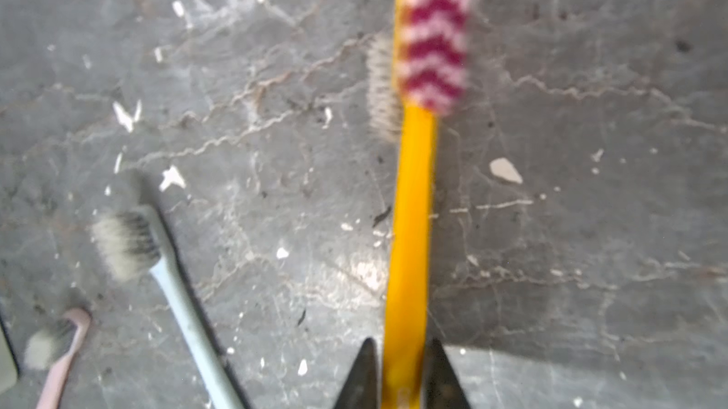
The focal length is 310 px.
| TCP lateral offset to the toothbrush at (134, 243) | 9.5 cm left |
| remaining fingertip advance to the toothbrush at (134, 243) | 2.3 cm |
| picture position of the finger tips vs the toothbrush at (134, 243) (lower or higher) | lower |
